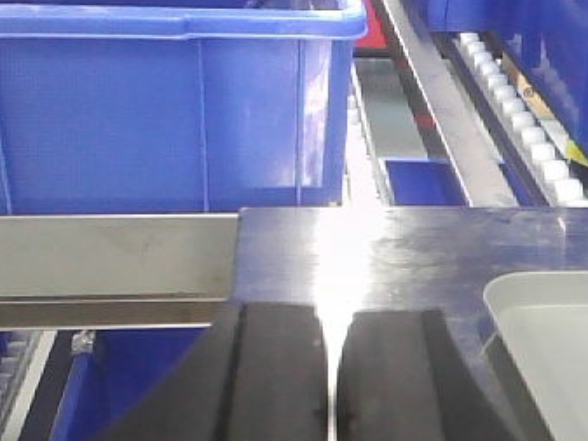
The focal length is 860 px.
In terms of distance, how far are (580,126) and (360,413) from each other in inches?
27.58

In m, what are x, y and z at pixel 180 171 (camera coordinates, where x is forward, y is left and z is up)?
(0.600, 0.079, 0.034)

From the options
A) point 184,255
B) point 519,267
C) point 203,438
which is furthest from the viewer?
point 184,255

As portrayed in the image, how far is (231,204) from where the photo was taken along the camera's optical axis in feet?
2.02

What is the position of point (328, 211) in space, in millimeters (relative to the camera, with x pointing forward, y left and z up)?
(589, -24, 6)

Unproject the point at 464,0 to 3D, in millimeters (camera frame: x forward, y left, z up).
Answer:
(1015, -205, 264)

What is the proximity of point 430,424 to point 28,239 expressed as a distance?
56.6cm

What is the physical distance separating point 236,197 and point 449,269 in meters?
0.17

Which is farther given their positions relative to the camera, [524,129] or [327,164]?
[524,129]

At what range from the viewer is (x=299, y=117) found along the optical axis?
0.58 m

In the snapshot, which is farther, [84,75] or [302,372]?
[84,75]

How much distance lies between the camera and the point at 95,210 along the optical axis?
61.7 centimetres

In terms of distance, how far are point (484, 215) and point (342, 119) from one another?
117 mm

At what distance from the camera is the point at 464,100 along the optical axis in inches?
31.06

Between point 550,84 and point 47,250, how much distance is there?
1.623 feet

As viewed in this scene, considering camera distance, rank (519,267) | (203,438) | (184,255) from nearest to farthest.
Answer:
(203,438)
(519,267)
(184,255)

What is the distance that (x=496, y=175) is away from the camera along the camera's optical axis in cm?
65.6

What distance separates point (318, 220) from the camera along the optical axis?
576 mm

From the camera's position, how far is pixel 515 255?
0.53 metres

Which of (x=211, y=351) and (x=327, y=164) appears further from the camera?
(x=327, y=164)

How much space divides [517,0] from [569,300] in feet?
1.81

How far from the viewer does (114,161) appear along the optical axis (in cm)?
59.5

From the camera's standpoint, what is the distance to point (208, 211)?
0.62 metres
